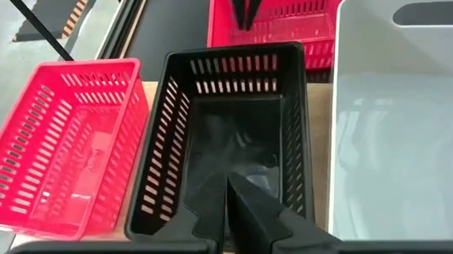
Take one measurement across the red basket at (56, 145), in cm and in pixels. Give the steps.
True size ≈ 14.9 cm
Edges: (32, 235), (81, 61)
Apparent size = √((81 − 32)² + (235 − 61)²) = 181 px
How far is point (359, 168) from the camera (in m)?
0.206
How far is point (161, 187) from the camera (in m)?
0.222
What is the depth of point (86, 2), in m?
2.032
